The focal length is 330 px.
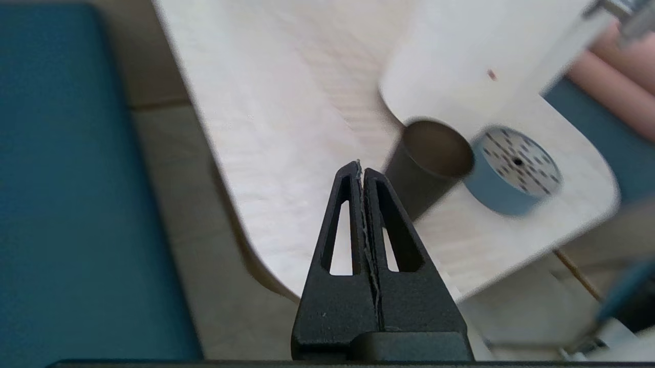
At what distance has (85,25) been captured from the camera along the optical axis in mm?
986

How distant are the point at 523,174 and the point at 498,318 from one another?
109.6cm

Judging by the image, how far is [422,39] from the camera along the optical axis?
0.425m

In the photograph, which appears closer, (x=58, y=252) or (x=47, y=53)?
(x=58, y=252)

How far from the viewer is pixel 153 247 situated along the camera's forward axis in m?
0.637

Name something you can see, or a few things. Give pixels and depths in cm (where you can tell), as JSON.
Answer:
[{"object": "drip tray", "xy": [511, 176], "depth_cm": 43.4}, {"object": "tumbler", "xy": [428, 166]}]

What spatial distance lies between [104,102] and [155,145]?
572 mm

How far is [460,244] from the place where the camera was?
0.410m

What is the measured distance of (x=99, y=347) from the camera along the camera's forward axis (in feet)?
1.723

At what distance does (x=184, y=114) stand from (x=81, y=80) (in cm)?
65.8

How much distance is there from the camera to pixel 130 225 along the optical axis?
2.146 ft

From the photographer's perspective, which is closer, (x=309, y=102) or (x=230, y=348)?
(x=309, y=102)

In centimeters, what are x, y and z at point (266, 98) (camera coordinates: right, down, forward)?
(-8.9, -12.7, 48.8)

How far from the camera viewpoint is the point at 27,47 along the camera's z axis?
88.6cm

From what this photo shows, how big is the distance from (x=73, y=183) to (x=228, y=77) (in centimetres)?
44.8

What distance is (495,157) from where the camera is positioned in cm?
44.9

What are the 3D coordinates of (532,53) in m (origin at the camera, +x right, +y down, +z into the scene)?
(0.227, -0.146, 0.367)

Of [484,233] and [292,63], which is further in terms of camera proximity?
[292,63]
